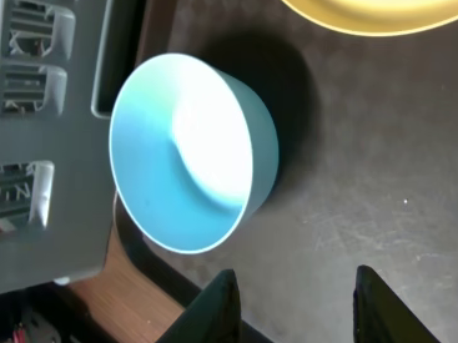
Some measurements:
Check the distance from my fingertips to the light-blue bowl @ <194, 139>. No need to be exact. Say it as you would aloud.
Answer: Twenty-one centimetres
